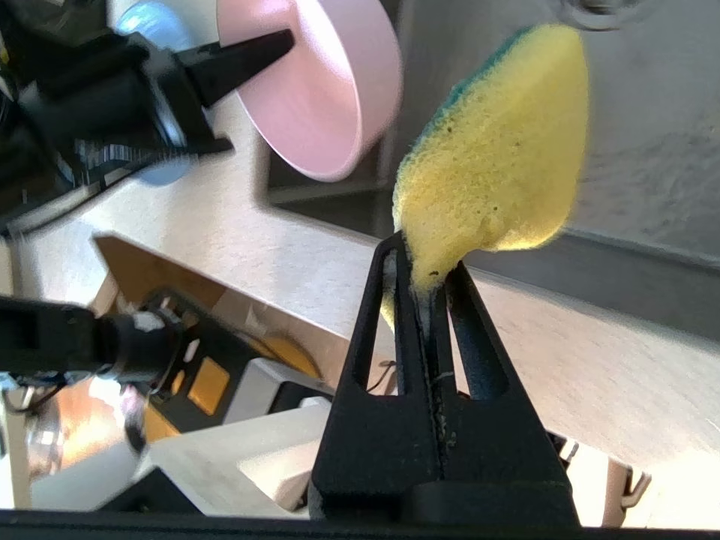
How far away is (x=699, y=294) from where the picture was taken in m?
0.386

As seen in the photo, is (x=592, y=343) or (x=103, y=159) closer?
(x=103, y=159)

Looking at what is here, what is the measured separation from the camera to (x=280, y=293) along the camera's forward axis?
510 millimetres

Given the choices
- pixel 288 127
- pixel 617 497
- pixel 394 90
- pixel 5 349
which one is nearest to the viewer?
pixel 394 90

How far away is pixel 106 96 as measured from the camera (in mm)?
265

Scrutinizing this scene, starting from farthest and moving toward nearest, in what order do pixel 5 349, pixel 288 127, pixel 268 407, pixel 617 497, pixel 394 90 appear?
pixel 617 497
pixel 268 407
pixel 5 349
pixel 288 127
pixel 394 90

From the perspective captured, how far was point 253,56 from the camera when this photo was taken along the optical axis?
0.289 meters

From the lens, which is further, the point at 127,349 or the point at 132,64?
the point at 127,349

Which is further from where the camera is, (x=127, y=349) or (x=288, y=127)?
(x=127, y=349)

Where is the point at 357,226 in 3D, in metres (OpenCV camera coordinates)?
(-0.002, -0.042, 0.473)

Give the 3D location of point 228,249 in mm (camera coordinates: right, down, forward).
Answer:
(-147, -24, 547)

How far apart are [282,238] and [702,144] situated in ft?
1.345

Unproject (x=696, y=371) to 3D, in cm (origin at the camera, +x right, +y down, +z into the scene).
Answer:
(21.3, 6.4, 29.9)

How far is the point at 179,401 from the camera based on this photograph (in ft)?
2.059

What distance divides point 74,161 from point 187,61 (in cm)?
8.6

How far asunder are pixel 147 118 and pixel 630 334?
33.0 cm

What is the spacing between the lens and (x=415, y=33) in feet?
1.971

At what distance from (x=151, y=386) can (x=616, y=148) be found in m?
0.612

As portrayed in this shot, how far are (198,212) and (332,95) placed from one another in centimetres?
31.6

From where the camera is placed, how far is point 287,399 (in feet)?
1.781

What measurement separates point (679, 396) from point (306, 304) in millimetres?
323

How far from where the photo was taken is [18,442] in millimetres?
1200

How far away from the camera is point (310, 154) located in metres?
0.314
